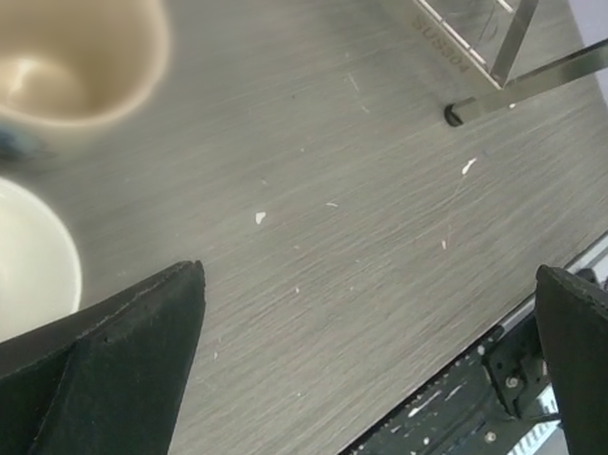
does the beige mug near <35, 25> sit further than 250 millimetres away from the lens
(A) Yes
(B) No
A
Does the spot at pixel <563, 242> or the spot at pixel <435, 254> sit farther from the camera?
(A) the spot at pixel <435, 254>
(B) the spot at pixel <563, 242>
B
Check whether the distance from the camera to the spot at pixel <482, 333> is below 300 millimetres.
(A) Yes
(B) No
B
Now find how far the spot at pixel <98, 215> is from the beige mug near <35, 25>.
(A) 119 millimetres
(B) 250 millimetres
A
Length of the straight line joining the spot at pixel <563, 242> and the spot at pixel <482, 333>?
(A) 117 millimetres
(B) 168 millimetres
B
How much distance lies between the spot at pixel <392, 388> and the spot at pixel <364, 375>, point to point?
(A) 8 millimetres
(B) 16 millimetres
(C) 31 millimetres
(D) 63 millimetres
C
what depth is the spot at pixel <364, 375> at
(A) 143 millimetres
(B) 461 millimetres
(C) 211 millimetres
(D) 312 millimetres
B
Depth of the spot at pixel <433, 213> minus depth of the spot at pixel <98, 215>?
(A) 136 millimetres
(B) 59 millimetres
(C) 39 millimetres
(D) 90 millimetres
A
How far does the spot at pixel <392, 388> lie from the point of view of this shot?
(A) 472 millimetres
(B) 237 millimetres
A
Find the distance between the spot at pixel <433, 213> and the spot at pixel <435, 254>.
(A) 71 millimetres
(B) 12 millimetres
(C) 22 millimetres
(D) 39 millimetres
D
